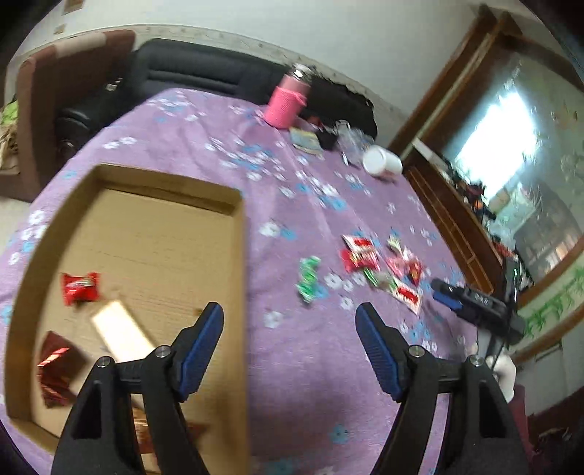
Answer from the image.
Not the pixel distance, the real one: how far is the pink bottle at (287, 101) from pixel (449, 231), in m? roughly 1.055 m
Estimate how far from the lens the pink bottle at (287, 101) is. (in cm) roughly 48.8 cm
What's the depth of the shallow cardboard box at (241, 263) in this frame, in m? roughly 0.207 m
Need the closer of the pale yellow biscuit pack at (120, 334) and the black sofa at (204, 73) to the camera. the pale yellow biscuit pack
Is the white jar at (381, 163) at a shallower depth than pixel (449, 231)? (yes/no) yes
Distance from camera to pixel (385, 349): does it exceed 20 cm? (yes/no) no
